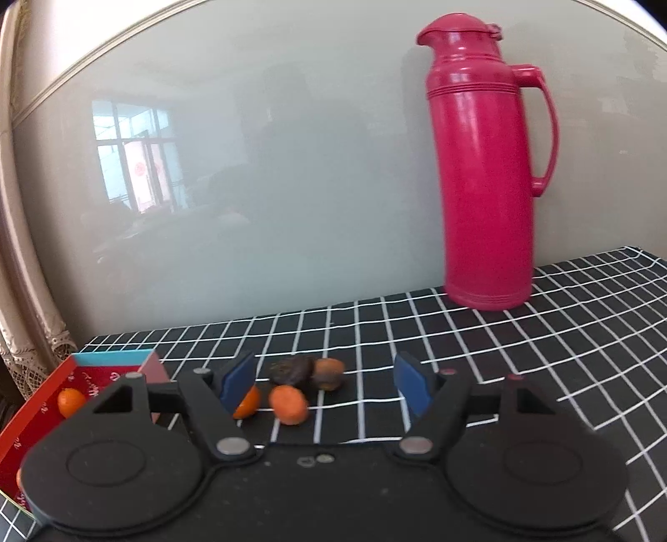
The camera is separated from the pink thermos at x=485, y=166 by 30 cm.
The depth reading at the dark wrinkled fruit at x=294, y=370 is 29 cm.
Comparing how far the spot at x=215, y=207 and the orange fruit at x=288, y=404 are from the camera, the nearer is the orange fruit at x=288, y=404.
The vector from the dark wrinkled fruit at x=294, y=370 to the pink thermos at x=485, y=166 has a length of 30 cm.
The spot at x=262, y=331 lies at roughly 42 cm from the camera.
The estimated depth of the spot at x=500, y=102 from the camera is 26 cm.
